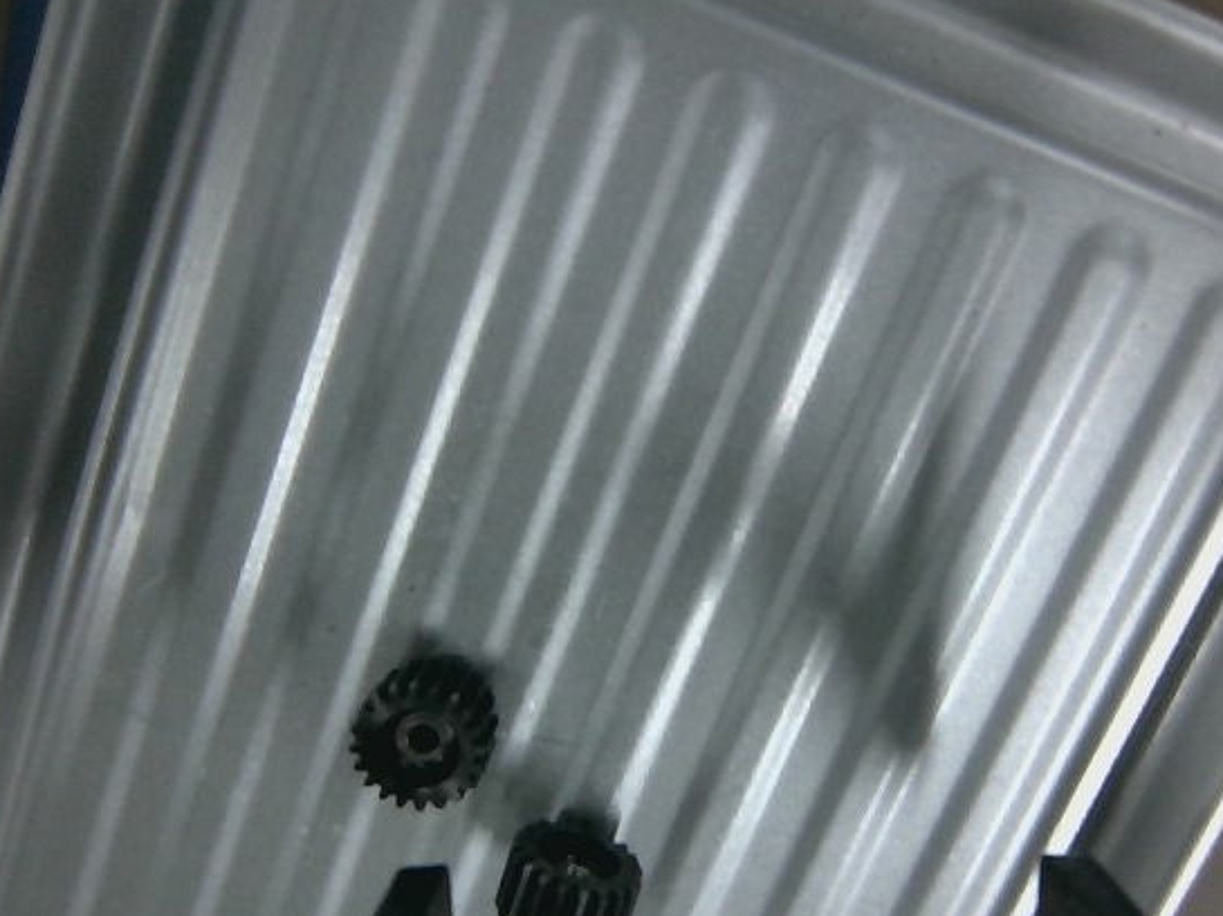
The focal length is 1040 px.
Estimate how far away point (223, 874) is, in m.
0.18
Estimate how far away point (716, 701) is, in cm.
16.8
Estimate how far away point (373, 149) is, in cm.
15.0
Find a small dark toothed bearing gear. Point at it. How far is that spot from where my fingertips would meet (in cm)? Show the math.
Where the fingertips would meet: pixel (741, 899), depth ≈ 16.0 cm
Small dark toothed bearing gear: pixel (425, 728), depth ≈ 15.9 cm
Forward = object depth − fingertip depth = 15.9 − 16.0 = -0.1 cm
Right of the fingertips ≈ -4.9 cm
Down from the fingertips ≈ -2.6 cm
Total distance = √(forward² + right² + down²) = √((-0.1)² + (-4.9)² + (-2.6)²) = 5.5 cm
